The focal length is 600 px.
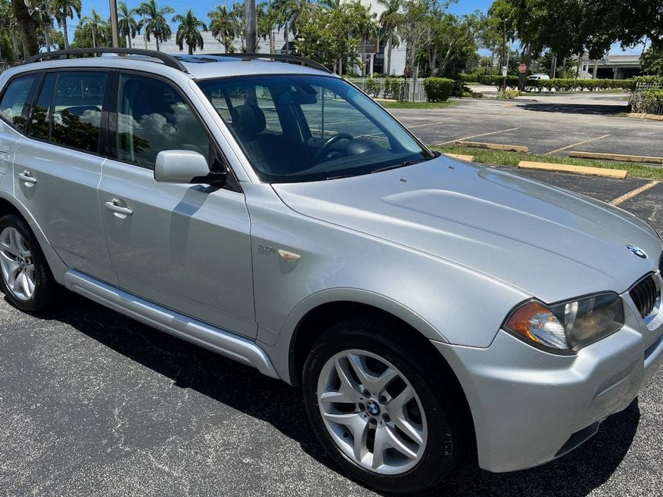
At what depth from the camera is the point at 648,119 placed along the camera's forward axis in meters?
26.5

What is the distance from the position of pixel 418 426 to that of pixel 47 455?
1.82 meters

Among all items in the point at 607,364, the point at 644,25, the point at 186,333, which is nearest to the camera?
the point at 607,364

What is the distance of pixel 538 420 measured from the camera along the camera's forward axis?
2.18 meters

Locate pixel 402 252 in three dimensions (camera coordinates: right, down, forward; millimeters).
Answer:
(283, 15, 2385)

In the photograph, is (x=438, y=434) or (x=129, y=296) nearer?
(x=438, y=434)

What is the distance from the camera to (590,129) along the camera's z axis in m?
20.3

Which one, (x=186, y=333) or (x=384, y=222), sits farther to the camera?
(x=186, y=333)

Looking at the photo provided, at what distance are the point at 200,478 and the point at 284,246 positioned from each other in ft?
3.75

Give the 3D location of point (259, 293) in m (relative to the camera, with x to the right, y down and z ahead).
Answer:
(-0.34, 0.21, 2.80)

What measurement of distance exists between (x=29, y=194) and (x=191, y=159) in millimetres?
1841

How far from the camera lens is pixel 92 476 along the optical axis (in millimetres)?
2741

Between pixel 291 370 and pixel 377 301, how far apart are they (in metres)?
0.72

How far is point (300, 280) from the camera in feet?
8.60

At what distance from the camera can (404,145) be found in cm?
380

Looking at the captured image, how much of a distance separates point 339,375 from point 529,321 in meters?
0.86

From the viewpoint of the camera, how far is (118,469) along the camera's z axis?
2792 millimetres

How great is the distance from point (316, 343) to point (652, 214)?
6.36 meters

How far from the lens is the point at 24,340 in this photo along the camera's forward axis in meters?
4.09

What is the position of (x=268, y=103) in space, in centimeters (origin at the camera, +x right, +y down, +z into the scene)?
(-37, -84, 344)

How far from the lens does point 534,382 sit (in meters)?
2.14

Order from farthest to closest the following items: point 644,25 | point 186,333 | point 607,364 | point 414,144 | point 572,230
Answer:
point 644,25 → point 414,144 → point 186,333 → point 572,230 → point 607,364
